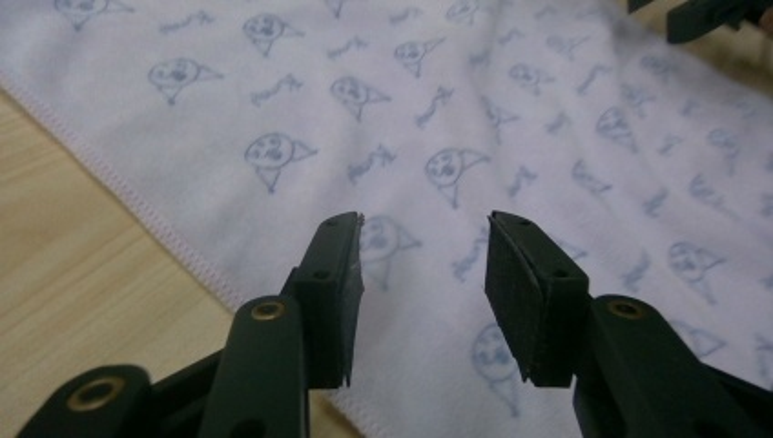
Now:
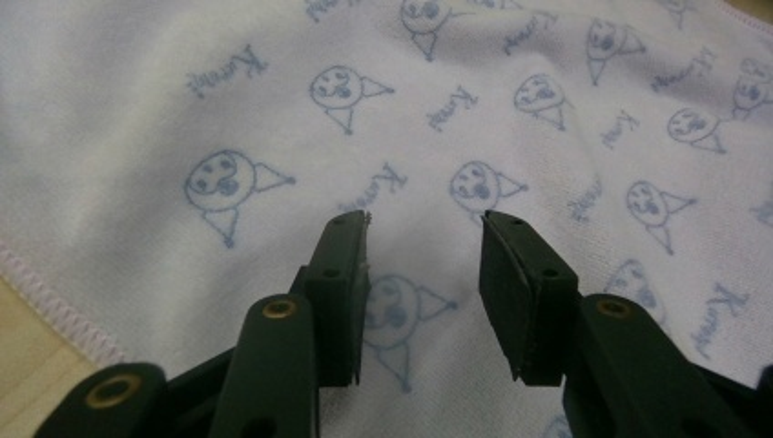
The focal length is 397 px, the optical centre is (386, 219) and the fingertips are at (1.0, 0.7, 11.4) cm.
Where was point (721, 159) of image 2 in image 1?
[633, 158]
